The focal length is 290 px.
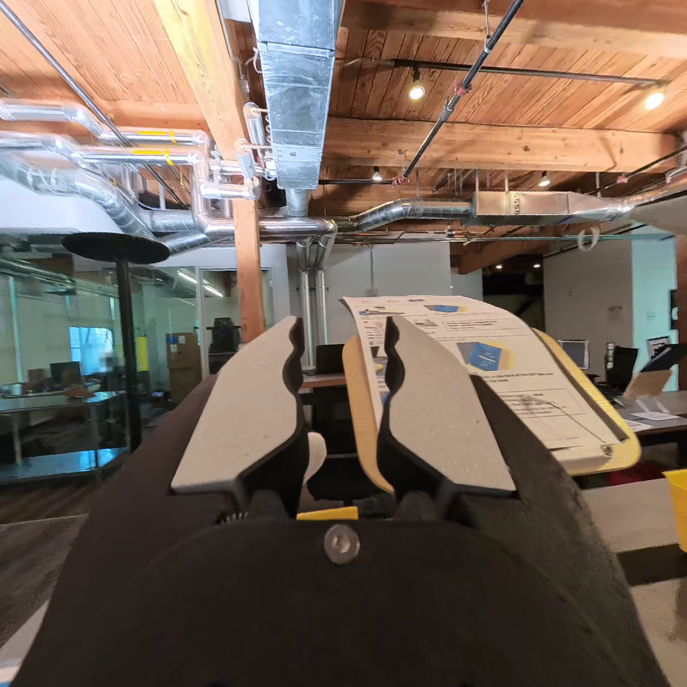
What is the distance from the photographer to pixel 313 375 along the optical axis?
5.907 feet

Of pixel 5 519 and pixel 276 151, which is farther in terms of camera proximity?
pixel 5 519

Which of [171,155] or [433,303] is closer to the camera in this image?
[433,303]

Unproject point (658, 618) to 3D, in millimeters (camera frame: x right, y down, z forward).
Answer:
(335, 292, 306)

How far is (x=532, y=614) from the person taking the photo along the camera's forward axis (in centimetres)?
4.1

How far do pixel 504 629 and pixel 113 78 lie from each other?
11.332ft

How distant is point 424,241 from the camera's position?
4.648 metres

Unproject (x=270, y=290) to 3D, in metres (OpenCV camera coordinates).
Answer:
(-1.002, -0.733, 3.948)

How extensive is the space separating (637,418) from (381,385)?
268.5cm

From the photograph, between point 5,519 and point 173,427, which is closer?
point 173,427

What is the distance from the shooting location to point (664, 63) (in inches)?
90.85

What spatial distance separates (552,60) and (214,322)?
4.248 m

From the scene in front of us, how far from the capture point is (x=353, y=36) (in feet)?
6.437

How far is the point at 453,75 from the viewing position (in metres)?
2.309

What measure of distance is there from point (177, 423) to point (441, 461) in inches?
2.62

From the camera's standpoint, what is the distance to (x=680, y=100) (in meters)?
2.698

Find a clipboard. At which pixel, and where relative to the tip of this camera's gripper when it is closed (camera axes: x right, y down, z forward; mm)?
(628, 446), offset (338, 133, 199)

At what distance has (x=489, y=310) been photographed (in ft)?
1.712
